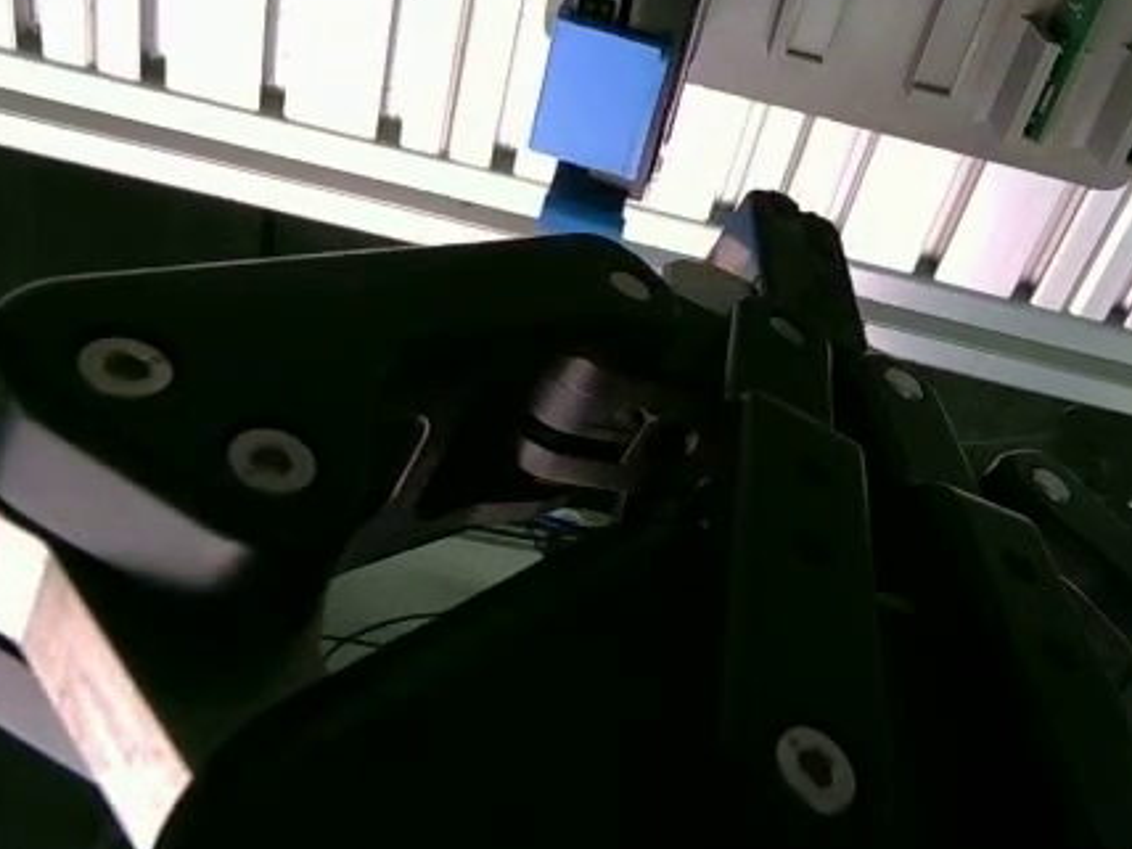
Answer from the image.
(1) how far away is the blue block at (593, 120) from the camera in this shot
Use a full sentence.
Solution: The camera sees the blue block at (593, 120) at a depth of 7.5 in.
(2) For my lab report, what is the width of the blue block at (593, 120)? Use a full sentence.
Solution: Measured across, the blue block at (593, 120) comes to 0.8 in.
